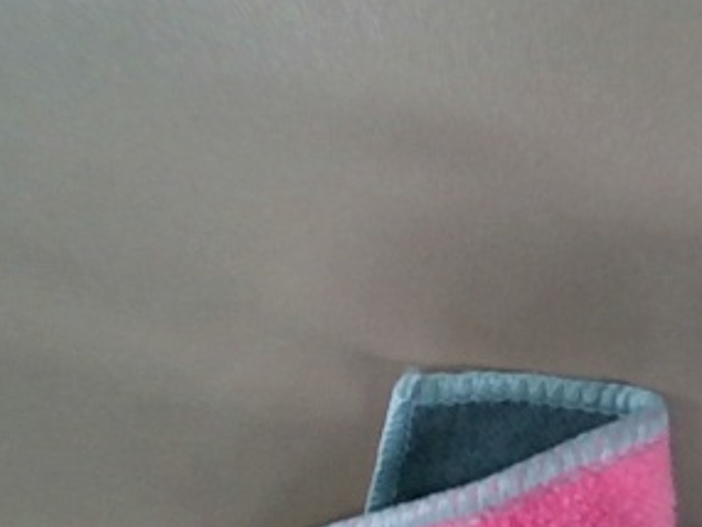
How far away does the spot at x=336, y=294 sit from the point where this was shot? 20 centimeters
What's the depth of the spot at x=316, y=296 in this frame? 20 centimeters
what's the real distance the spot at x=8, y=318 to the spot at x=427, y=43 11 centimeters
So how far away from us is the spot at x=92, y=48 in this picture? 20 centimeters
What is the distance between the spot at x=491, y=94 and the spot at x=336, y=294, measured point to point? 5 centimeters
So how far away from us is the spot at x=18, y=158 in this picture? 21 centimeters
